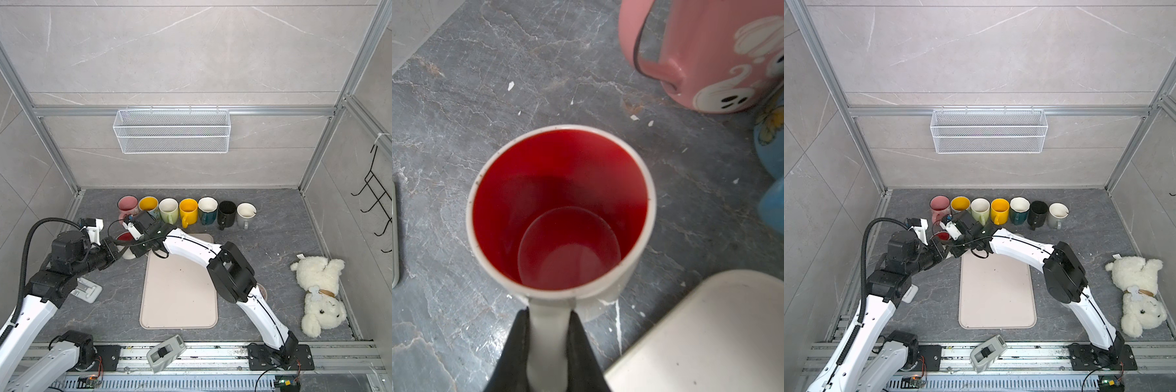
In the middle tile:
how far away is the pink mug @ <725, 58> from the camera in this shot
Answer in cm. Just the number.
13.9
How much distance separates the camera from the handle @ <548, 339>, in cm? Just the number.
7.4
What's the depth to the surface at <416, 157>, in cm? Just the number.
21.3
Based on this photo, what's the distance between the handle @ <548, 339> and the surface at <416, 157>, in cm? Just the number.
24.0
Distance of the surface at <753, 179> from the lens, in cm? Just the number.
17.9
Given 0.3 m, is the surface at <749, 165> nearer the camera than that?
yes
